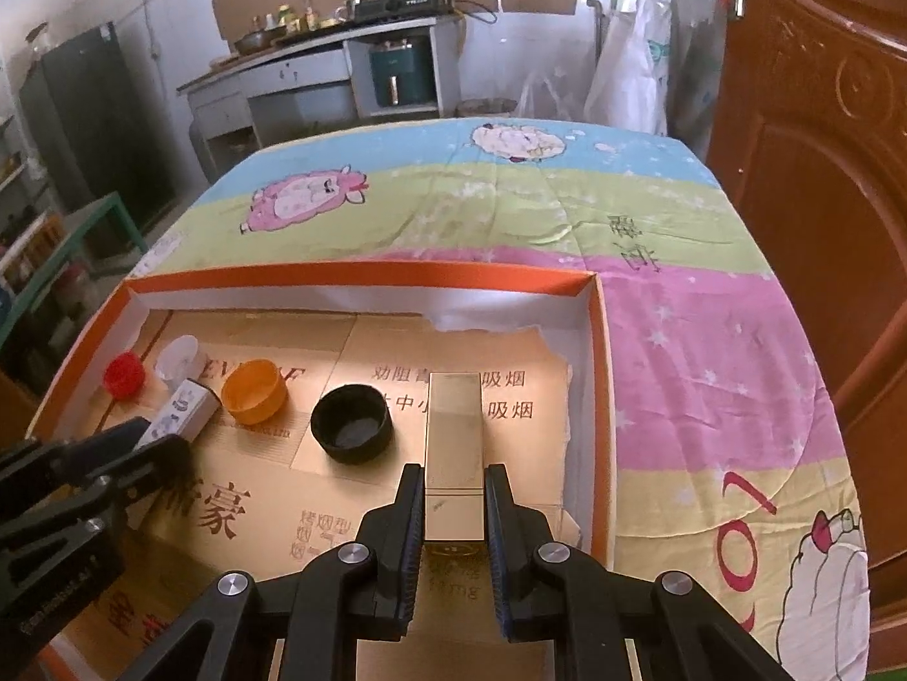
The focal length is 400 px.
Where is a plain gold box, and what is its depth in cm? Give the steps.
Location: (456, 448)
Endpoints: (424, 457), (483, 457)
Apparent size = 483 - 424 = 59 px
True size ≈ 1.8 cm
Depth = focal length * true size / apparent size = 400 * 1.8 / 59 = 12.2 cm
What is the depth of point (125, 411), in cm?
17.0
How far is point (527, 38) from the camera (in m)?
1.256
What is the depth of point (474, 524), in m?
0.105
